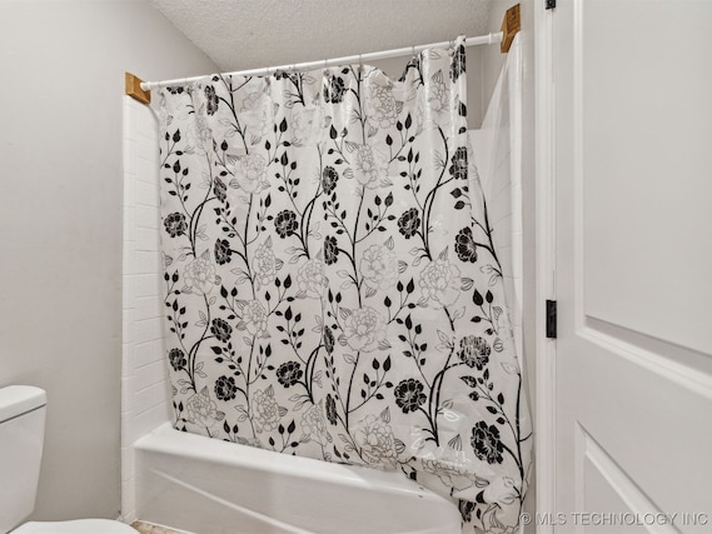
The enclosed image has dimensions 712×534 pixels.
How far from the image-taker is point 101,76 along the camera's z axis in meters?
1.22

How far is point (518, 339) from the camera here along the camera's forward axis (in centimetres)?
105

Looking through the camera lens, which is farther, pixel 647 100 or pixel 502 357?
pixel 502 357

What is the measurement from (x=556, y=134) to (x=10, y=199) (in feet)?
5.11

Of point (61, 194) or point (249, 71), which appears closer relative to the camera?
point (61, 194)

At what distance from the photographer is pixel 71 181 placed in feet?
3.66

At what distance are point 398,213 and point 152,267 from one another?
1.15 meters

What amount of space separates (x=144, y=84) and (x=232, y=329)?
115cm

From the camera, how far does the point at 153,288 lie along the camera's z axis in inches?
56.4

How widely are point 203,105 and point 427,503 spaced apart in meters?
1.80

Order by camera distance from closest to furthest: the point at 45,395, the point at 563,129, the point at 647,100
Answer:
the point at 647,100 < the point at 563,129 < the point at 45,395

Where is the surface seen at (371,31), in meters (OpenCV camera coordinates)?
(0.07, -1.20, 1.61)

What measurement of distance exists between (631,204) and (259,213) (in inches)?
46.1

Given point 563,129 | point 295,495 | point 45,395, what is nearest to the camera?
point 563,129

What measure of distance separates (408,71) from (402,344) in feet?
3.30

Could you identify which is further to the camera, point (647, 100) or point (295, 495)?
point (295, 495)

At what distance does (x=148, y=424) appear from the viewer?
1393 mm

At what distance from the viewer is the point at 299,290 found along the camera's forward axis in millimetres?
1281

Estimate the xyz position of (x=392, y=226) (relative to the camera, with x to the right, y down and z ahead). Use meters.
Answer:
(0.13, -0.15, 1.16)

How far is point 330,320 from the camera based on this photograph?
3.94 ft

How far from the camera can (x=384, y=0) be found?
141cm

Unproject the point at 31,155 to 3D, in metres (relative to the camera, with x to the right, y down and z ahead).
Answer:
(-1.05, -0.36, 0.99)

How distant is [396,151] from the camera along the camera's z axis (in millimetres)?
1191
